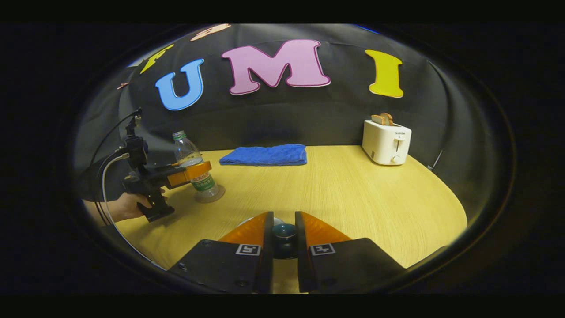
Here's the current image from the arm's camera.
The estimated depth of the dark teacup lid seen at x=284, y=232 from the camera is four inches.
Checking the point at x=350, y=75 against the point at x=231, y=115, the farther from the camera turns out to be the point at x=231, y=115.
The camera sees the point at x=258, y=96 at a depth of nineteen inches.
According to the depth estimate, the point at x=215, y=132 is twenty-five inches from the camera.
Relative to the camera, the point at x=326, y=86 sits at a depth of seventeen inches.
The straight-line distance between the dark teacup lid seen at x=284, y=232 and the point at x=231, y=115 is twenty-three inches.
